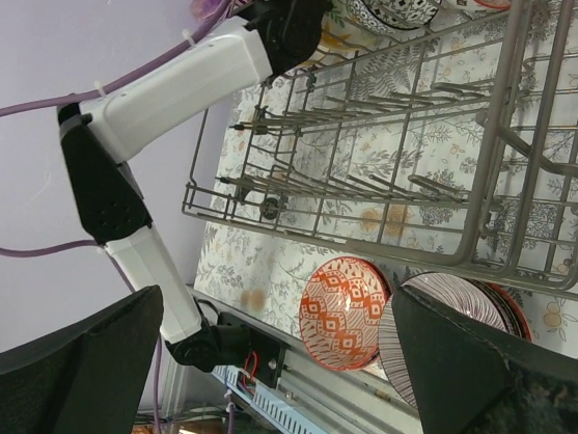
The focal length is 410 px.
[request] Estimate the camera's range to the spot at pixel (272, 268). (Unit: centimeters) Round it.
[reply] 67 centimeters.
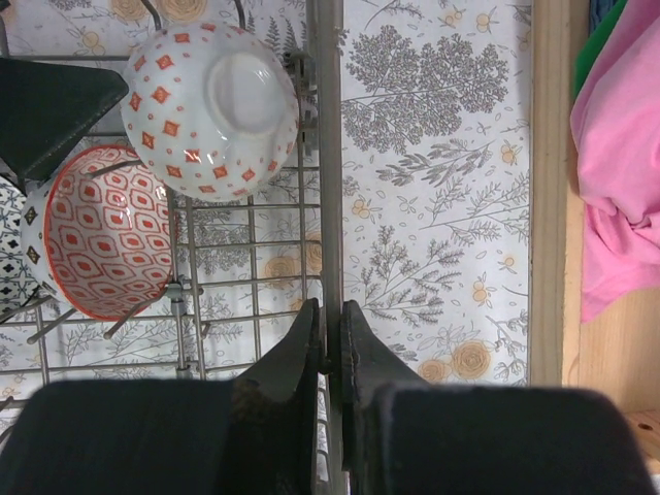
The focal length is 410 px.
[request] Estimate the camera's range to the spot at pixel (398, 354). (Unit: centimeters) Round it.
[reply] 39 centimeters.
